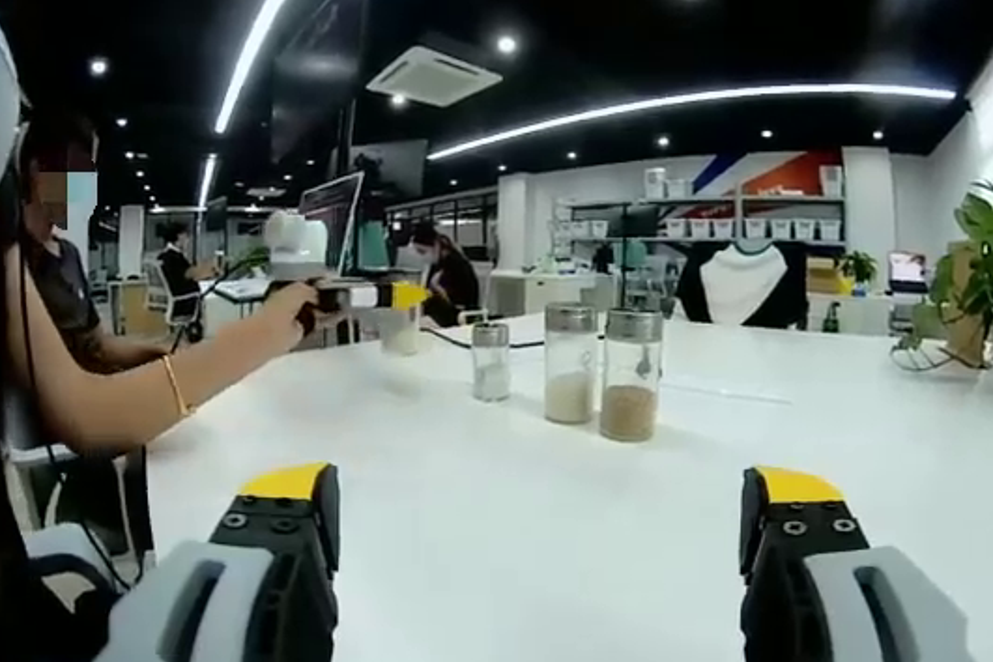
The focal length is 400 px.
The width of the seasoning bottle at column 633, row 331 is 0.05 m.
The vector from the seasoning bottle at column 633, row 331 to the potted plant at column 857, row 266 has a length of 3.00 m.
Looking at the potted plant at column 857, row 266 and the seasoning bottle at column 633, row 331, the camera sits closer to the seasoning bottle.
